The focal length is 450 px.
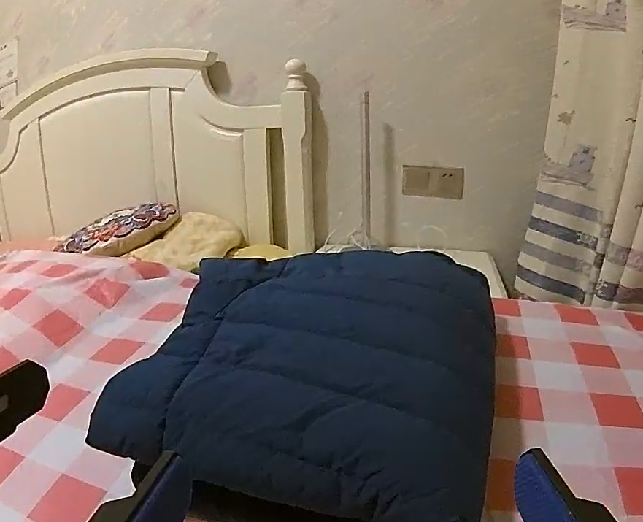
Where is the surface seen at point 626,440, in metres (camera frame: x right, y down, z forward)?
(0.255, 0.140, 0.293)

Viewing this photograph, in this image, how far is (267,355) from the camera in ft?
0.887

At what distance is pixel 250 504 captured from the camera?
10.27 inches

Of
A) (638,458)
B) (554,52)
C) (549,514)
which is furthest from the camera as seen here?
(554,52)

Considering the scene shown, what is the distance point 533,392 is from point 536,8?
1108mm

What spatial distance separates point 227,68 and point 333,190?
49.4 cm

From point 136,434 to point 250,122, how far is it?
1.127m

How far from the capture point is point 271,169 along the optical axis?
1297 millimetres

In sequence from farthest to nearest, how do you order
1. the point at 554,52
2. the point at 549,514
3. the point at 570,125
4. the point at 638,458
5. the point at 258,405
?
the point at 554,52
the point at 570,125
the point at 638,458
the point at 258,405
the point at 549,514

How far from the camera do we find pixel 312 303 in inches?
12.75

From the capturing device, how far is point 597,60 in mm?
770

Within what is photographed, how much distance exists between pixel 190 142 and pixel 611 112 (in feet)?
3.663

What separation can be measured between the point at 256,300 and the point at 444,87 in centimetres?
102.8

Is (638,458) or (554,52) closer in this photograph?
(638,458)

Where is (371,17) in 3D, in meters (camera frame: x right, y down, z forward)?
(0.124, -0.680, 1.122)

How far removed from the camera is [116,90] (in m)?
1.300

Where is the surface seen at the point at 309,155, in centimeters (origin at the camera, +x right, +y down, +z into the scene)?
(-3.7, -29.8, 126.2)

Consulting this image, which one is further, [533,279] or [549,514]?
[533,279]

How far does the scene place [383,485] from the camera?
0.201 meters

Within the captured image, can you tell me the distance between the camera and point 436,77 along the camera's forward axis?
114.0 centimetres

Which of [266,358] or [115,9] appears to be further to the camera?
[115,9]

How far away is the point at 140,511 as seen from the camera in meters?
0.078

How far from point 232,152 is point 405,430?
118.4cm
